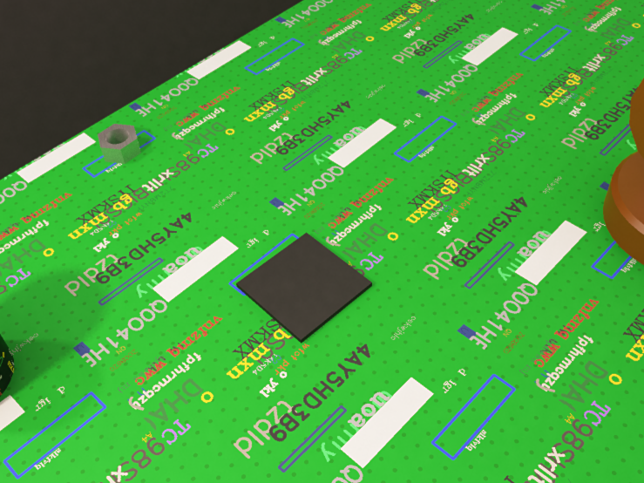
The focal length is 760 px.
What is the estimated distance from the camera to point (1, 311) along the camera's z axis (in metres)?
0.567

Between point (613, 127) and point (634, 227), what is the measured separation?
0.153 metres

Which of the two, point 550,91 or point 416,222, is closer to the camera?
point 416,222

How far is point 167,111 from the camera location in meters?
0.716

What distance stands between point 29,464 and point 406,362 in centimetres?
25.3

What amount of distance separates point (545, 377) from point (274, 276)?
20.6cm

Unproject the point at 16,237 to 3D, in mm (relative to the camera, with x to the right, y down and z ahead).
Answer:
(-247, -3, 617)

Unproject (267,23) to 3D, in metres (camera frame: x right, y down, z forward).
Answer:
(-0.058, -0.230, 0.807)

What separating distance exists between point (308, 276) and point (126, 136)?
0.230 m

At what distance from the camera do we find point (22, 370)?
1.746 feet

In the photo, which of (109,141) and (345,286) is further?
(109,141)

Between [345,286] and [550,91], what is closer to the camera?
[345,286]

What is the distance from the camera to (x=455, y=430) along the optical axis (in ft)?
1.603

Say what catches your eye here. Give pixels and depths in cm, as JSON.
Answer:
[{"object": "tile", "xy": [303, 286], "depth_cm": 56.5}, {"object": "nut", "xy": [118, 143], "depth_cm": 68.7}]

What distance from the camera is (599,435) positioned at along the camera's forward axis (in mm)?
482

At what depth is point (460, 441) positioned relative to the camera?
483 mm

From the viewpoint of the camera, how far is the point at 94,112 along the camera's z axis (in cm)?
114.5

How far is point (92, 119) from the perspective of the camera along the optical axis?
3.774 ft
